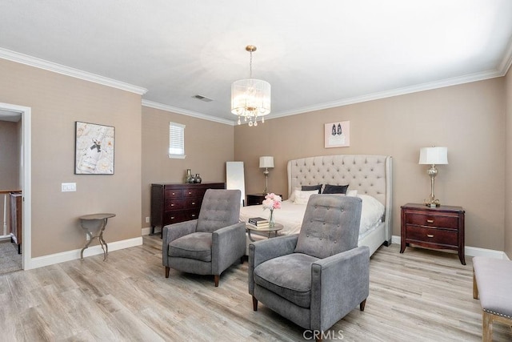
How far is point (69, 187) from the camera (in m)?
3.701
